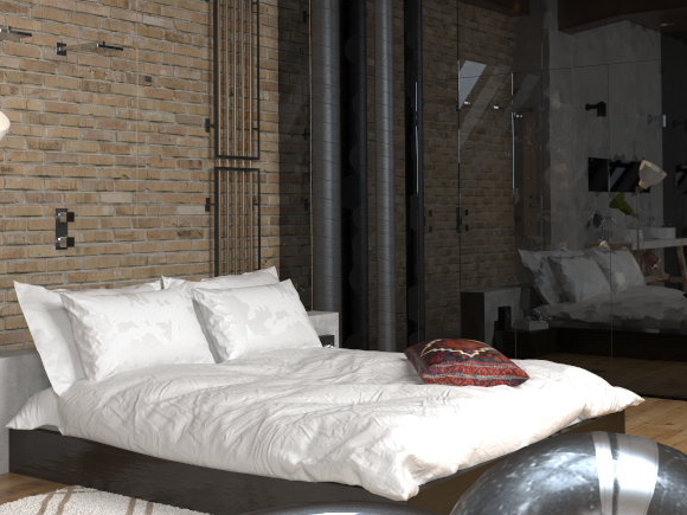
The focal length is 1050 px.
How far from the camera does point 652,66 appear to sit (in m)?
6.11

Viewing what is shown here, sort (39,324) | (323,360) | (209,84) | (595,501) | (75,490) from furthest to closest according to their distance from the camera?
(209,84) > (323,360) > (39,324) > (75,490) > (595,501)

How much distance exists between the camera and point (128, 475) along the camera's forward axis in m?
4.21

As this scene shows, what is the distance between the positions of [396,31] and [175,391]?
12.2 ft

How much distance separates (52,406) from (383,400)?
1448mm

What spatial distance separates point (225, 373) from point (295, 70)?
2.45m

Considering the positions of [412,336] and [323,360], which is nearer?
[323,360]

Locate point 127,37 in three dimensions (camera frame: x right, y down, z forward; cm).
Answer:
(-111, -113, 539)

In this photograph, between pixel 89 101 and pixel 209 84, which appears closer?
pixel 89 101

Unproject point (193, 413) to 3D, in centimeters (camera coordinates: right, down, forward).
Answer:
(-57, 59, 408)

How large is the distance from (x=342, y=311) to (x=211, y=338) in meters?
2.47

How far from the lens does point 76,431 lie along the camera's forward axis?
4.37 m

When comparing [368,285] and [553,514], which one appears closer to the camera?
[553,514]

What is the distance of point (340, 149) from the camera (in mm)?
7569

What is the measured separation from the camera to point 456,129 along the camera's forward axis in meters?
6.96

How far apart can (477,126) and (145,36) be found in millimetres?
2382

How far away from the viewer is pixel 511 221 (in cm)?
674

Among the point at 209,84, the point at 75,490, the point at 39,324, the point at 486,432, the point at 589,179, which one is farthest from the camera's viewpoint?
the point at 589,179

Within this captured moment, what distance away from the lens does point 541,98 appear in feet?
21.5

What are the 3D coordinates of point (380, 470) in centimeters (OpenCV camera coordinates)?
(12, 68, 339)

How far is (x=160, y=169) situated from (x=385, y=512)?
4.01 meters

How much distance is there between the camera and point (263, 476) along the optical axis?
378 cm

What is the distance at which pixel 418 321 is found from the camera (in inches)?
284
